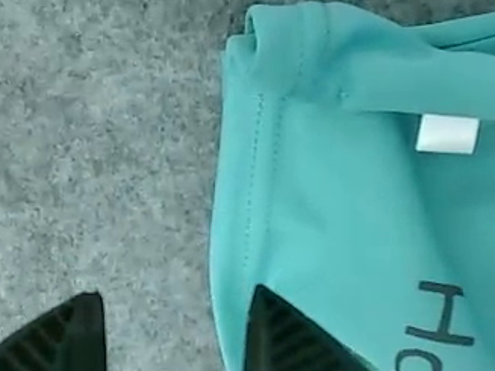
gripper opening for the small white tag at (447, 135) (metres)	0.011
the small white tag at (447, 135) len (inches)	0.6
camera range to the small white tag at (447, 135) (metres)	0.192
